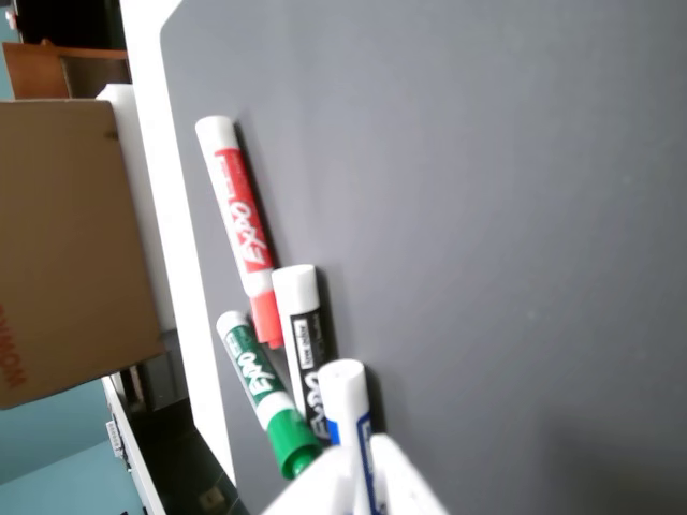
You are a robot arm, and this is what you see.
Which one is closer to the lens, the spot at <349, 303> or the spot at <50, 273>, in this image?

spot at <349, 303>

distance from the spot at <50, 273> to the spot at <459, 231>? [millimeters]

668

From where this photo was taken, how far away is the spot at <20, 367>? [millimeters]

566

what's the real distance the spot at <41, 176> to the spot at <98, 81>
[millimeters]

1716

